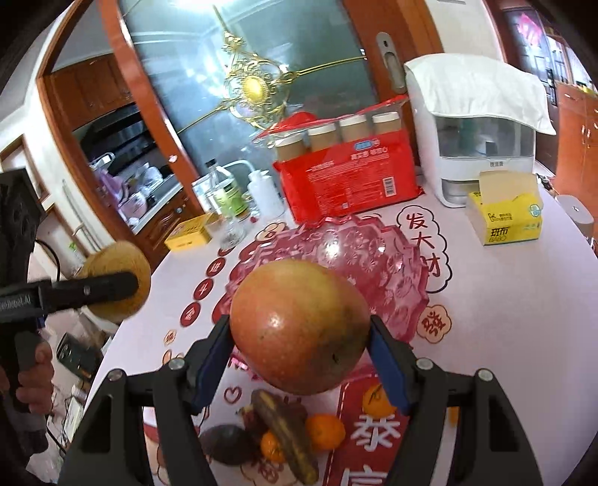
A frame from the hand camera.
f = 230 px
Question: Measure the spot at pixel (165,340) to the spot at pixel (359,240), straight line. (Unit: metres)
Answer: approx 0.425 meters

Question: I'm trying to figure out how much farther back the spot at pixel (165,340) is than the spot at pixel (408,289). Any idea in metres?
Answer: It's 0.149 meters deeper.

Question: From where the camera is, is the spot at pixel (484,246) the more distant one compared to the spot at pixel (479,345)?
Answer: yes

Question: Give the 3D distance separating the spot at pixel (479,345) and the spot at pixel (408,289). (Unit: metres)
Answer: About 0.124 meters.

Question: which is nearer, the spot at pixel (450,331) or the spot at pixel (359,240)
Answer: I'd say the spot at pixel (450,331).

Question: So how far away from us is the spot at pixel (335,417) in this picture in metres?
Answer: Approximately 0.194 meters.

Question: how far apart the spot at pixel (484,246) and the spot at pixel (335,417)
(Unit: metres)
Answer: My estimate is 0.343 meters.

